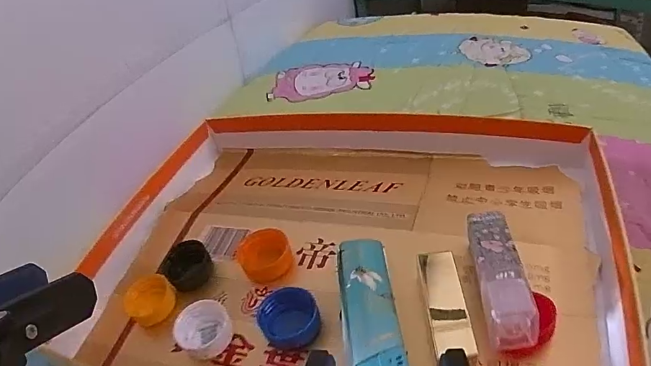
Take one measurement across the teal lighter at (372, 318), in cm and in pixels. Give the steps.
Actual size ~ 2.4 cm
Opposite edges: (342, 321), (396, 317)
Apparent size = sqrt((396 - 342)**2 + (321 - 317)**2) = 54 px
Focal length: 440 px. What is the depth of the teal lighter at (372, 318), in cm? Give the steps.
Distance = focal length * actual size / apparent size = 440 * 2.4 / 54 = 19.6 cm
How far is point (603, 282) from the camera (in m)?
0.21
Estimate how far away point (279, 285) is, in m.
0.24
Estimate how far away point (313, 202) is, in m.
0.28
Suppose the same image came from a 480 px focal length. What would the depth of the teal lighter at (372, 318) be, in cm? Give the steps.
Distance = focal length * actual size / apparent size = 480 * 2.4 / 54 = 21.3 cm
